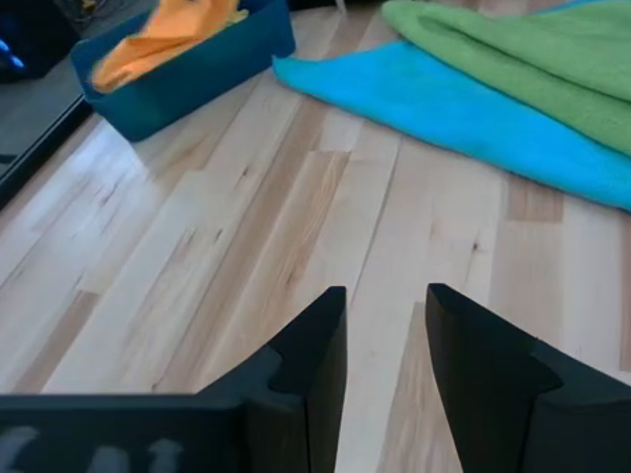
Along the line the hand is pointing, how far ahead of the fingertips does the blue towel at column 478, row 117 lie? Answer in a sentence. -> Along the tool axis, the blue towel at column 478, row 117 sits beyond the tool tip by 0.302m.
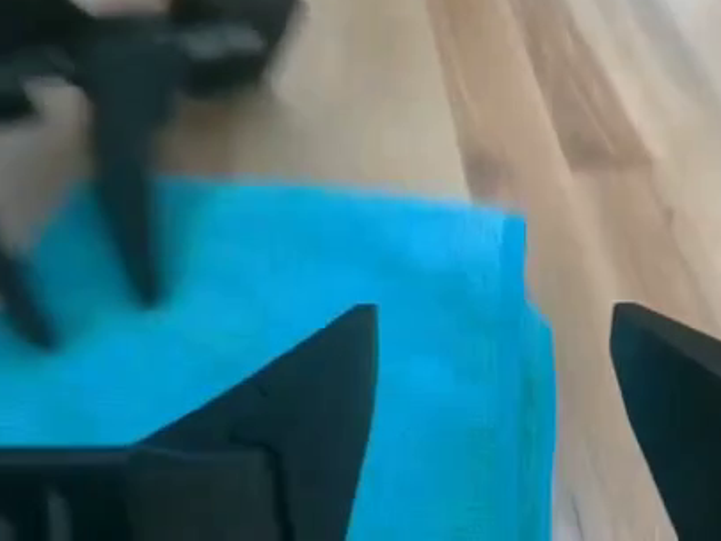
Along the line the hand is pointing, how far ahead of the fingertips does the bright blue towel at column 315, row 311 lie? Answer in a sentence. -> Along the tool axis, the bright blue towel at column 315, row 311 sits beyond the tool tip by 0.067m.
